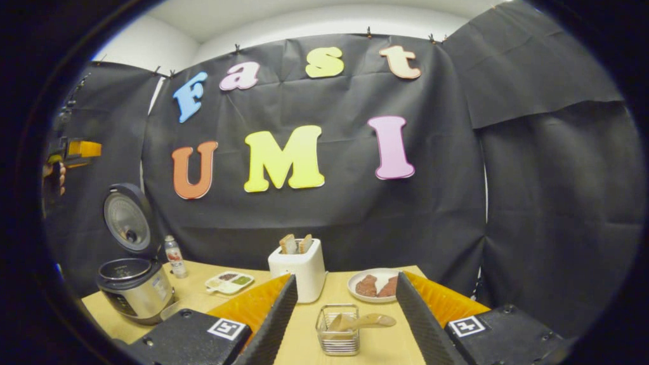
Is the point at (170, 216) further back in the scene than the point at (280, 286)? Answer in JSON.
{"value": true}
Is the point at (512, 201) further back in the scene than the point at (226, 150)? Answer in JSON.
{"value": false}
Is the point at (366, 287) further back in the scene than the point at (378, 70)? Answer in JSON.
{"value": false}
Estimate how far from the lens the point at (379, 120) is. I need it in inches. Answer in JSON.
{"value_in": 32.9}
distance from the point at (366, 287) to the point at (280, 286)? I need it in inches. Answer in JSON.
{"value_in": 20.5}
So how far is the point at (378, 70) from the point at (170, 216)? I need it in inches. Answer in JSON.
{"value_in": 56.1}
